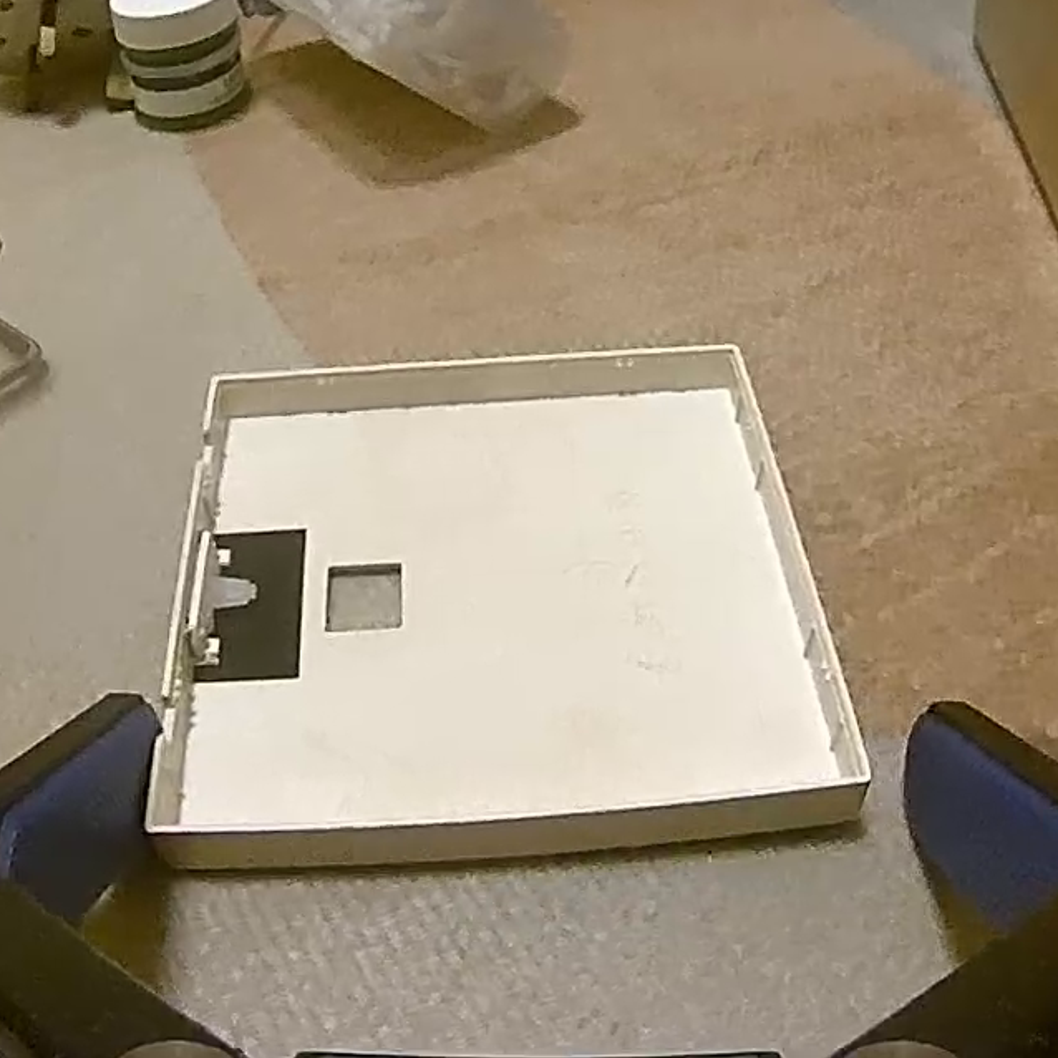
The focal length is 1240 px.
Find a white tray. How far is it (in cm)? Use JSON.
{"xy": [607, 659], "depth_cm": 14.8}
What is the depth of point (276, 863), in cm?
14.3
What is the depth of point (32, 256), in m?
0.244
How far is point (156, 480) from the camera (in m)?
0.195
